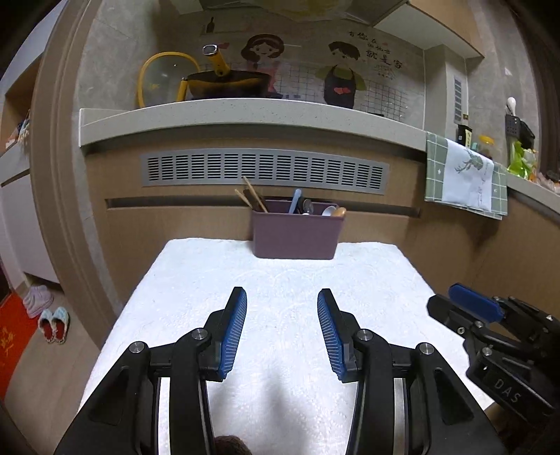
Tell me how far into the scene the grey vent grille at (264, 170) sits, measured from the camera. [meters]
0.444
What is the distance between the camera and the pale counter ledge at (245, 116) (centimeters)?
37.0
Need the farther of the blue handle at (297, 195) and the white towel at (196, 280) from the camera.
blue handle
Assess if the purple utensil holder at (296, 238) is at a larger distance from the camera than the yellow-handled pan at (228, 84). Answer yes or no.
no
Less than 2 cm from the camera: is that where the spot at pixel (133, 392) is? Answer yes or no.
no
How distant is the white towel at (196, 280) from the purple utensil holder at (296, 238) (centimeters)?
21.1
